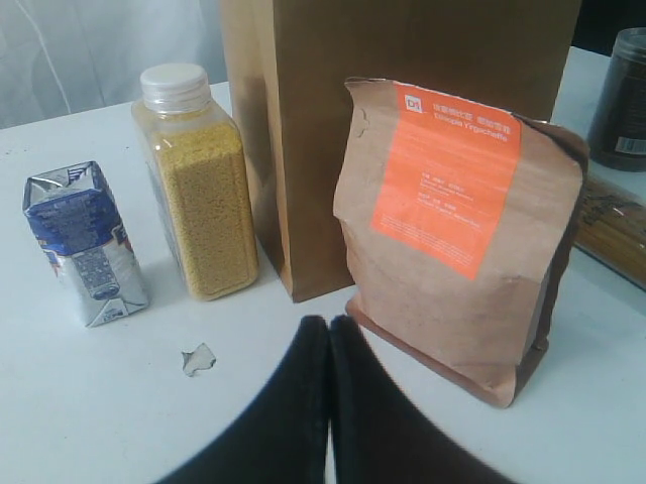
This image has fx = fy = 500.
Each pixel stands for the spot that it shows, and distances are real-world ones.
Prompt: Quick check: how far is pixel column 137, row 462 from pixel column 82, row 214?
Response: 14.5 cm

Prompt: Distance of pixel column 395, row 436 from camera < 20 cm? Reply YES or NO.
Response: YES

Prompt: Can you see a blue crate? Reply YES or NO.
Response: NO

